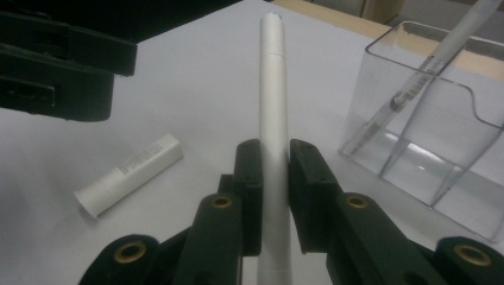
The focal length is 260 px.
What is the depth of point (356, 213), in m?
0.06
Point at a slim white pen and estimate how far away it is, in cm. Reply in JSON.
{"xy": [373, 127], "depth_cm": 19.2}
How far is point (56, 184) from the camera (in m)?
0.23
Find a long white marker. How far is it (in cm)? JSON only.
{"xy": [273, 270], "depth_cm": 8.2}
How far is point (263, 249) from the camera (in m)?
0.09
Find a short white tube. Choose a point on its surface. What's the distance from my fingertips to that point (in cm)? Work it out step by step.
Where the fingertips would meet: at (271, 162), depth ≈ 11.2 cm
Short white tube: at (100, 195), depth ≈ 20.0 cm
Ahead = object depth − fingertip depth = 20.0 − 11.2 = 8.8 cm
Right of the fingertips ≈ -12.6 cm
Down from the fingertips ≈ 3.2 cm
Straight-line distance = √(ahead² + right² + down²) = √(8.8² + (-12.6)² + 3.2²) = 15.7 cm
